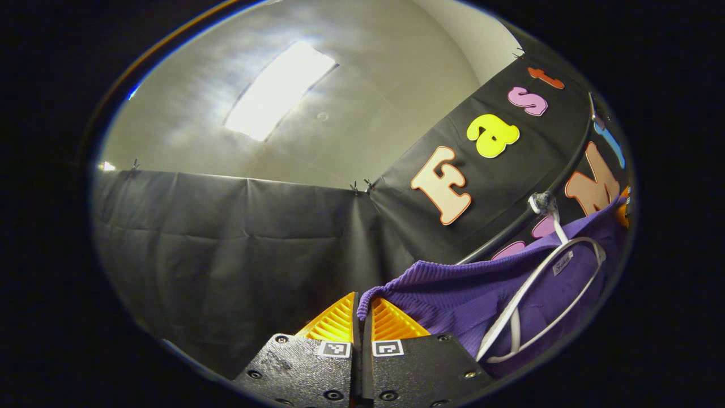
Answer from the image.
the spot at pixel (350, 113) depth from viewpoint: 138.0 centimetres.
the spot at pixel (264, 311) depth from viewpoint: 33.9 centimetres.
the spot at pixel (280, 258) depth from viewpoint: 48.4 centimetres.
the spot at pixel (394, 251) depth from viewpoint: 75.5 centimetres.
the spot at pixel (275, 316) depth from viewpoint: 34.5 centimetres.
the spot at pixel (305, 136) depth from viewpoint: 149.9 centimetres.
